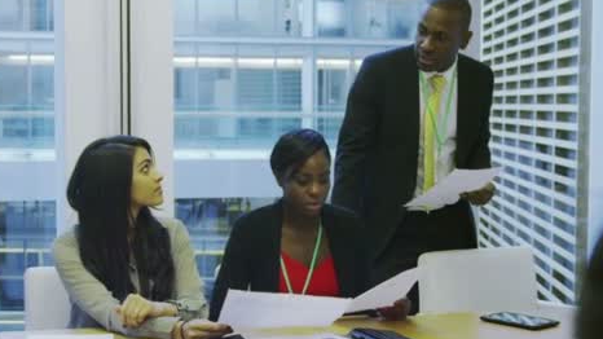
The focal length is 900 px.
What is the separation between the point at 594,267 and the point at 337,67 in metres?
3.71

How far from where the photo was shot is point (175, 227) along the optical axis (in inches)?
112

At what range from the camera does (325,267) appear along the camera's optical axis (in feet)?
9.49

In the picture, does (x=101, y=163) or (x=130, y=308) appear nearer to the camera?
(x=130, y=308)

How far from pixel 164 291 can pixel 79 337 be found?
18.0 inches

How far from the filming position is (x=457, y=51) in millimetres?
3311

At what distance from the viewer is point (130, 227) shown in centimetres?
276

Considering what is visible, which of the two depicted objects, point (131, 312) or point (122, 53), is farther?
point (122, 53)

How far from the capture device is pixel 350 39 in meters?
4.08

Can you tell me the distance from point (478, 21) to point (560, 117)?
758 mm

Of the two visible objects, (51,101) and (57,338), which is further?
(51,101)

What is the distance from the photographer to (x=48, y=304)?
108 inches

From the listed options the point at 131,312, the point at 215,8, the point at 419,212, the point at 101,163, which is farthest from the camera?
the point at 215,8

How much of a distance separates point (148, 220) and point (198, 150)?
1.13 meters

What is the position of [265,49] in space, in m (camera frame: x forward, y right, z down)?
(3.98, -0.16, -0.53)

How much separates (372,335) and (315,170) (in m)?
0.73

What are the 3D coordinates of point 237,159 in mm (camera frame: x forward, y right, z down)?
(4001, -284, -43)

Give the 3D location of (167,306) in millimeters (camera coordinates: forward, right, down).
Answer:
(2348, -348, 355)

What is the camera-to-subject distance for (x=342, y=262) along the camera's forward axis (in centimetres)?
291

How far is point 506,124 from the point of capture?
444cm

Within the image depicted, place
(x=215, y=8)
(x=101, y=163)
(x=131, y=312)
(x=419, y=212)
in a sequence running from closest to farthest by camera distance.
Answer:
(x=131, y=312) < (x=101, y=163) < (x=419, y=212) < (x=215, y=8)

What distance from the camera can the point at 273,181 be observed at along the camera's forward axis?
4069 mm

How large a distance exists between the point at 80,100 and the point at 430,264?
1.59 metres
